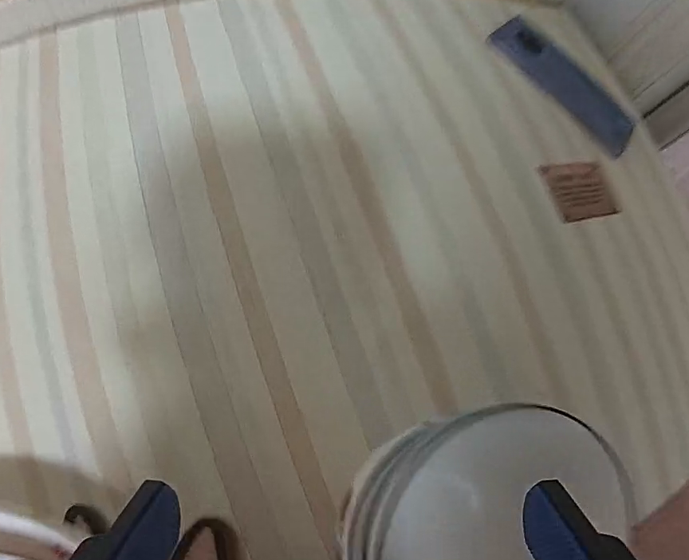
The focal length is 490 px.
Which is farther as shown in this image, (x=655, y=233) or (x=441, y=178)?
(x=655, y=233)

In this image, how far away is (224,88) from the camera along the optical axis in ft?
0.994

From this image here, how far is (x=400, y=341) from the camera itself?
0.274 meters

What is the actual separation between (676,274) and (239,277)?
368 mm

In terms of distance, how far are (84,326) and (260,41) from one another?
0.232m

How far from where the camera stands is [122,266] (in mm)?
247

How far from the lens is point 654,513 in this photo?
0.919 ft

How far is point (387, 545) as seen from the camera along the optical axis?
0.151m

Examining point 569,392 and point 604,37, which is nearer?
point 569,392

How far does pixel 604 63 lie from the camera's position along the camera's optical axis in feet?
1.454

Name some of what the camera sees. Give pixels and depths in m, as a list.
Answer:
- small brown card [581, 191]: 0.358 m
- striped table [226, 246]: 0.267 m
- blue phone [561, 78]: 0.398 m

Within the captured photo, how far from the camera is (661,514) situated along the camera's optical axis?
0.281 m

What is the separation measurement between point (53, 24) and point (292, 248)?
26.6 cm

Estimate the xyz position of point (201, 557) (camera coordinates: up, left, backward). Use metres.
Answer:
(-0.135, 0.073, -0.207)

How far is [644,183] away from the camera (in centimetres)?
39.1

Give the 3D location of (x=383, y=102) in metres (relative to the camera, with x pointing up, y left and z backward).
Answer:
(0.127, -0.027, -0.332)

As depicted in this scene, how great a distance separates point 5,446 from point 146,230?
0.141 metres

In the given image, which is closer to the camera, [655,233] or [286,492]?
[286,492]
